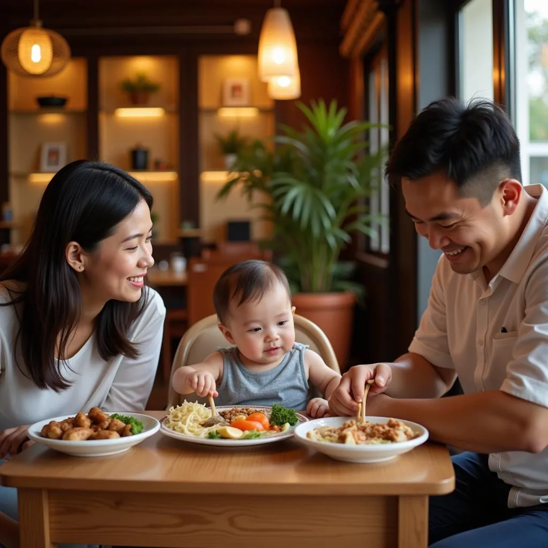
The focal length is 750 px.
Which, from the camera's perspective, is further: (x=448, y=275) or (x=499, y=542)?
(x=448, y=275)

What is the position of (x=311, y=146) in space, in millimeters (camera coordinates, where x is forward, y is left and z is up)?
(5223, -260, 893)

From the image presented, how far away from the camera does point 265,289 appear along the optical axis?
1857 millimetres

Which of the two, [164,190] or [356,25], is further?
[164,190]

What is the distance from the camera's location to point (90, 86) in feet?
23.6

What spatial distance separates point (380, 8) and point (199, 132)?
320 cm

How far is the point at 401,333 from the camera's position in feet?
14.7

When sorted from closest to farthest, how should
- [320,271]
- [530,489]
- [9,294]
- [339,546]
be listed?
[339,546]
[530,489]
[9,294]
[320,271]

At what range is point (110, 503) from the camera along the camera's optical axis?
1.31 m

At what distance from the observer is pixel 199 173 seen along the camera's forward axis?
7258mm

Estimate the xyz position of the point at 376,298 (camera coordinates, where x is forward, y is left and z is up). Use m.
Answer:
(5.79, -0.79, -0.19)

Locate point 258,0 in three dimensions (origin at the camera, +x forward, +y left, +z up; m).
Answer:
(6.78, 0.14, 2.48)

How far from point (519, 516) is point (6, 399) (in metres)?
1.24

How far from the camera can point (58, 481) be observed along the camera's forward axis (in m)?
1.28

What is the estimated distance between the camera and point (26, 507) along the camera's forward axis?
1.32m

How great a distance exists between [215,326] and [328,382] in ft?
1.35

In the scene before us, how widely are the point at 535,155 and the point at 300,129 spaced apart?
13.9 feet

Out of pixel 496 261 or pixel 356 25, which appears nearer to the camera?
pixel 496 261

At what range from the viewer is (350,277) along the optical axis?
22.2 feet

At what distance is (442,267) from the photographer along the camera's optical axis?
1932mm

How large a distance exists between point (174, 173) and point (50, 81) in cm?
157

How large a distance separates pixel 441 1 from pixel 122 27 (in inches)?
160

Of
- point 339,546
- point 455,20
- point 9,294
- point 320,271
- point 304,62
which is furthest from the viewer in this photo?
point 304,62
